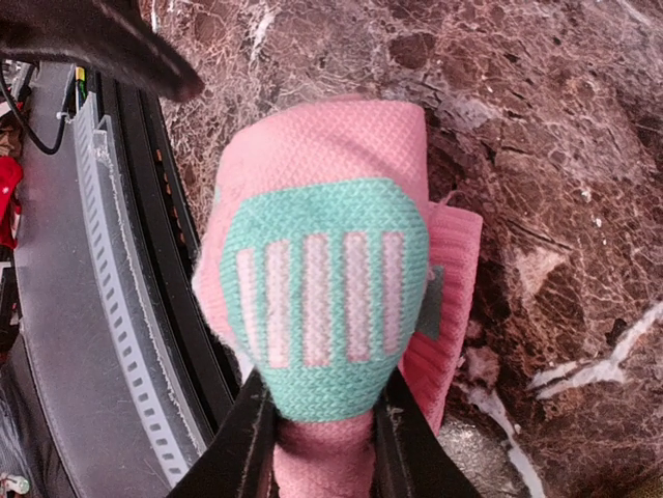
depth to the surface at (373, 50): 118 mm
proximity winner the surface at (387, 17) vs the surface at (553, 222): The surface at (553, 222)
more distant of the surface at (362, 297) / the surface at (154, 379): The surface at (154, 379)
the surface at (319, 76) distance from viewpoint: 131 mm
